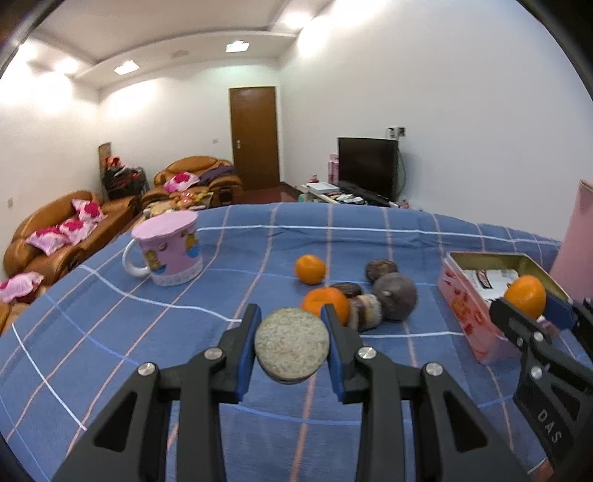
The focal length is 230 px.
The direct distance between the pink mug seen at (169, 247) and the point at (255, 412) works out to 0.219 meters.
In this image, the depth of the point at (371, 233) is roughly 0.322 meters.
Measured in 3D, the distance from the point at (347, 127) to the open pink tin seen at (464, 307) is 2.286 meters.
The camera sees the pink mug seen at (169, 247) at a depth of 0.262 meters.
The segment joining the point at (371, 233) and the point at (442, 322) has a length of 0.167 meters.
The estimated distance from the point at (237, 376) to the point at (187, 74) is 4.734 meters.
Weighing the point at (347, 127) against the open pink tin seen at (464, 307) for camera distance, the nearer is the open pink tin seen at (464, 307).
